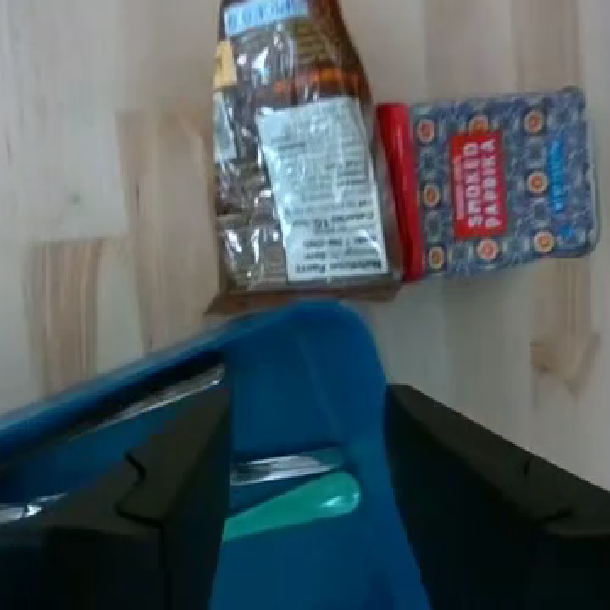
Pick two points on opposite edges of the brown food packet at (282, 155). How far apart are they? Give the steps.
Actual span ≈ 6.1 cm
Endpoints: (214, 155), (382, 155)
Span in pixels = 382 - 214 = 168 px
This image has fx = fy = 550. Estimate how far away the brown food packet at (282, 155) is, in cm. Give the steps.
Depth = focal length * actual span / span in pixels = 550 * 6.1 / 168 = 20.0 cm
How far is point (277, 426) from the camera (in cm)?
23.5
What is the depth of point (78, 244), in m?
0.22
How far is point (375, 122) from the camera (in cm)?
19.1
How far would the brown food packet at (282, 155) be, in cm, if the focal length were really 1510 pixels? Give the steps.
Depth = focal length * actual span / span in pixels = 1510 * 6.1 / 168 = 54.8 cm
